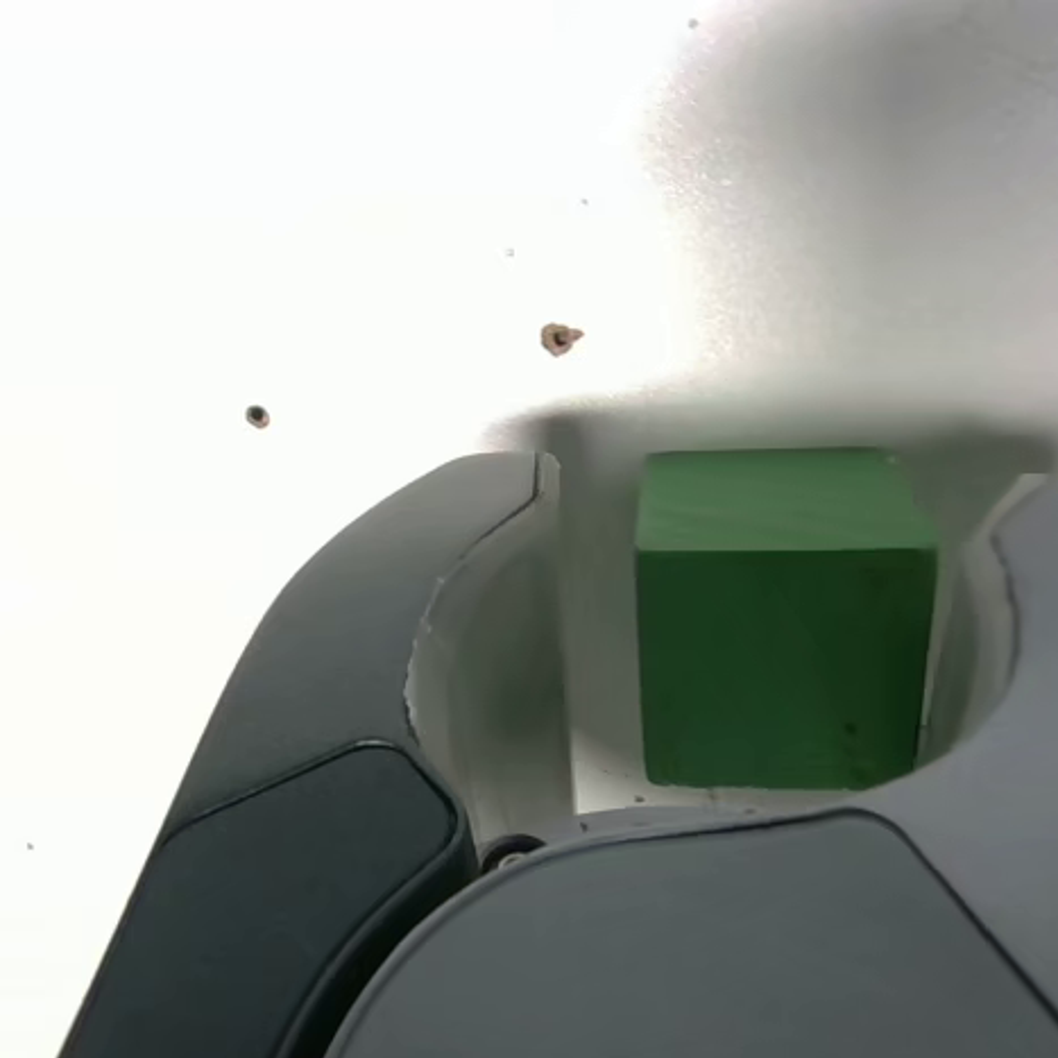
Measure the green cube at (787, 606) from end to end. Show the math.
Actual size ~ 5.4 cm
Opposite edges: (787, 451), (787, 787)
Apparent size = 787 - 451 = 336 px
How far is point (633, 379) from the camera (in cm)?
15.1
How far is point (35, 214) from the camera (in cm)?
15.4
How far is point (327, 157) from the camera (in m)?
0.143
